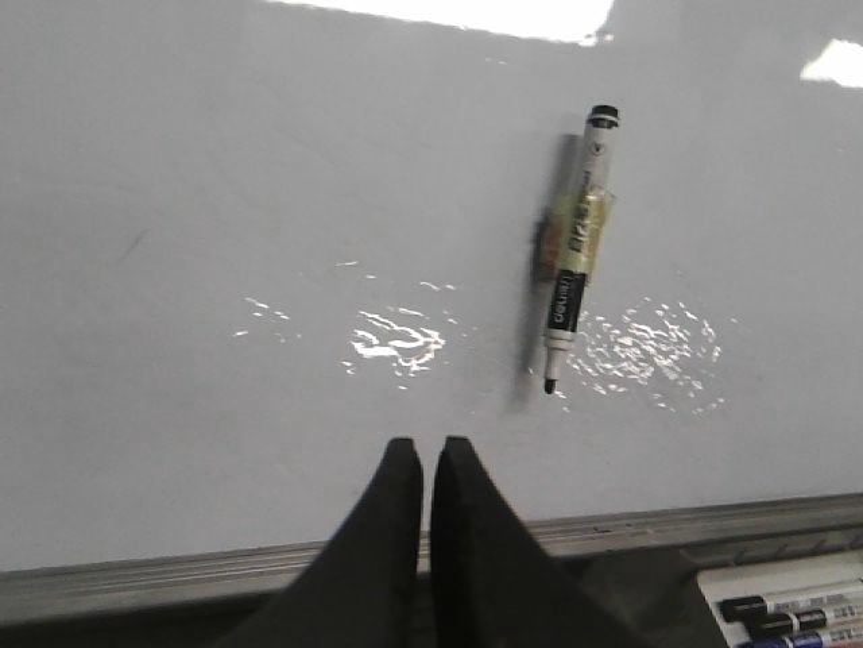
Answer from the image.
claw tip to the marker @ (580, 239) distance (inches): 8.3
